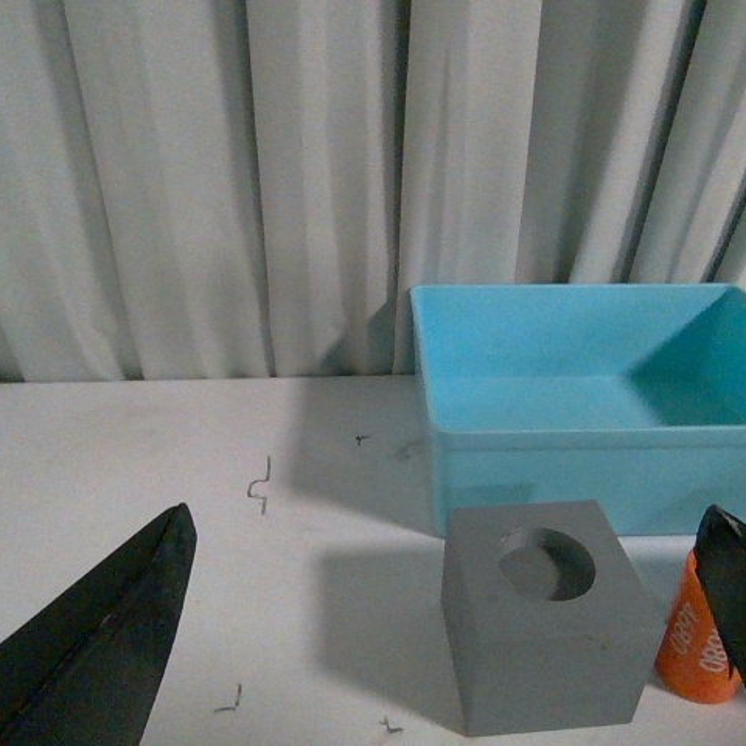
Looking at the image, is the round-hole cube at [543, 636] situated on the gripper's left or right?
Horizontally, the round-hole cube at [543, 636] is offset from the gripper to the right.
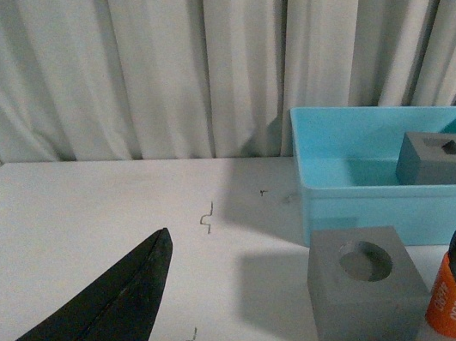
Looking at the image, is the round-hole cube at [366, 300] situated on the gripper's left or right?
Horizontally, the round-hole cube at [366, 300] is offset from the gripper to the right.
